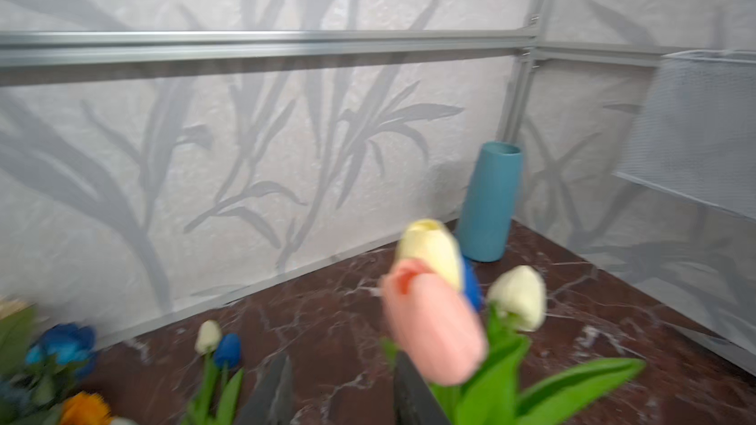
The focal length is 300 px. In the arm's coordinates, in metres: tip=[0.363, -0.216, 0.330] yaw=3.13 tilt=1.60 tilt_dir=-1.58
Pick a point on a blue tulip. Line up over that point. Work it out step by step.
Blue tulip: pixel (226, 356)
Going straight down, the gripper lands: below the picture
Offset right in the picture: about -0.157 m
Offset up in the picture: about 0.232 m
Picture right, in the arm's axes = (cos(yaw), sin(yaw)) = (cos(3.13), sin(3.13)) = (-1.000, 0.012)
Picture up, in the arm's axes = (-sin(yaw), cos(yaw)) = (-0.012, -1.000)
Move = offset right * picture right + offset up * picture up = -0.157 * (-1.000, 0.012) + 0.232 * (-0.012, -1.000) = (0.154, -0.234) m
Target = tip + move = (0.363, -0.216) + (0.154, -0.234) = (0.517, -0.450) m
Length of the move = sqrt(0.154^2 + (-0.234)^2) = 0.280 m
Lined up to begin with (within 0.02 m)? 0.280 >= 0.02, so no
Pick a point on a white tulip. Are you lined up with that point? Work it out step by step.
White tulip: pixel (518, 297)
Going straight down, the gripper lands: below the picture
Offset right in the picture: about 0.127 m
Offset up in the picture: about 0.100 m
Picture right, in the arm's axes = (cos(yaw), sin(yaw)) = (cos(3.13), sin(3.13)) = (-1.000, 0.012)
Picture up, in the arm's axes = (-sin(yaw), cos(yaw)) = (-0.012, -1.000)
Move = offset right * picture right + offset up * picture up = 0.127 * (-1.000, 0.012) + 0.100 * (-0.012, -1.000) = (-0.128, -0.098) m
Target = tip + move = (0.363, -0.216) + (-0.128, -0.098) = (0.235, -0.314) m
Length of the move = sqrt((-0.128)^2 + (-0.098)^2) = 0.161 m
Lined up (within 0.02 m)? 0.161 >= 0.02, so no
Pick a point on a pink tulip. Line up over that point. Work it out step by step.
Pink tulip: pixel (437, 329)
Going straight down, the gripper lands: below the picture
Offset right in the picture: about 0.037 m
Offset up in the picture: about 0.019 m
Picture right, in the arm's axes = (cos(yaw), sin(yaw)) = (cos(3.13), sin(3.13)) = (-1.000, 0.012)
Picture up, in the arm's axes = (-sin(yaw), cos(yaw)) = (-0.012, -1.000)
Move = offset right * picture right + offset up * picture up = 0.037 * (-1.000, 0.012) + 0.019 * (-0.012, -1.000) = (-0.037, -0.019) m
Target = tip + move = (0.363, -0.216) + (-0.037, -0.019) = (0.326, -0.235) m
Length of the move = sqrt((-0.037)^2 + (-0.019)^2) = 0.042 m
Lined up to begin with (within 0.02 m)? 0.042 >= 0.02, so no
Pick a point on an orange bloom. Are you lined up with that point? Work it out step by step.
Orange bloom: pixel (85, 408)
Going straight down, the gripper lands: below the picture
Offset right in the picture: about -0.286 m
Offset up in the picture: about 0.153 m
Picture right, in the arm's axes = (cos(yaw), sin(yaw)) = (cos(3.13), sin(3.13)) = (-1.000, 0.012)
Picture up, in the arm's axes = (-sin(yaw), cos(yaw)) = (-0.012, -1.000)
Move = offset right * picture right + offset up * picture up = -0.286 * (-1.000, 0.012) + 0.153 * (-0.012, -1.000) = (0.284, -0.156) m
Target = tip + move = (0.363, -0.216) + (0.284, -0.156) = (0.647, -0.372) m
Length of the move = sqrt(0.284^2 + (-0.156)^2) = 0.324 m
Lined up (within 0.02 m)? 0.324 >= 0.02, so no
